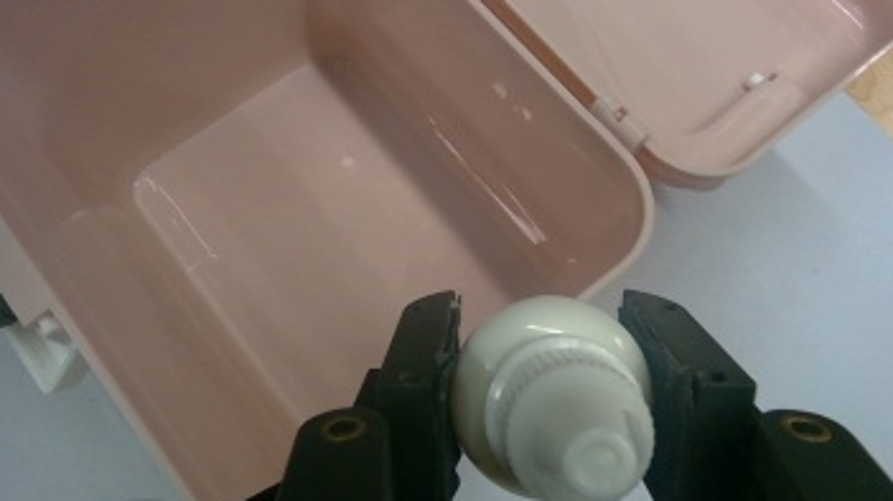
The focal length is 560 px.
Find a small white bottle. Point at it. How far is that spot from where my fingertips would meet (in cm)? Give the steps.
Where the fingertips would meet: at (536, 336), depth ≈ 11.2 cm
Small white bottle: at (550, 382), depth ≈ 7.4 cm
Forward = object depth - fingertip depth = 7.4 - 11.2 = -3.8 cm
Right of the fingertips ≈ -0.1 cm
Down from the fingertips ≈ 0.4 cm
Total distance = √(forward² + right² + down²) = √((-3.8)² + (-0.1)² + 0.4²) = 3.8 cm
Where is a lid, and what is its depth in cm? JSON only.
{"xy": [700, 75], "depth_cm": 22.0}
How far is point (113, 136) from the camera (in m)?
0.265
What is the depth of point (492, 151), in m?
0.262
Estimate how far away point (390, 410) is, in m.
0.074
